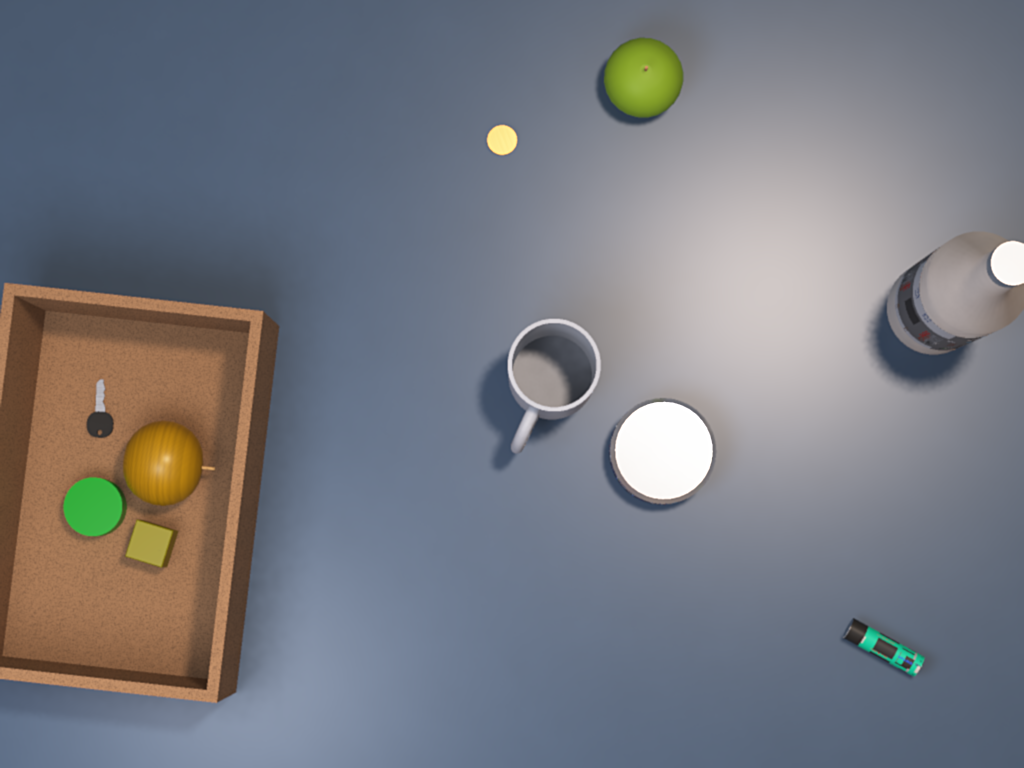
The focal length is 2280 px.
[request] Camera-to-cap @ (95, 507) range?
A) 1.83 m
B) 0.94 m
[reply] A)
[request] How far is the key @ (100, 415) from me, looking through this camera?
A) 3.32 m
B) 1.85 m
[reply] B)
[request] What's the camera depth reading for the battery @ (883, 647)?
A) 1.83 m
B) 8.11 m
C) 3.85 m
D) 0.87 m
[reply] A)
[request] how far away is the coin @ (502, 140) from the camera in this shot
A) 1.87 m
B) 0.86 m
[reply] A)
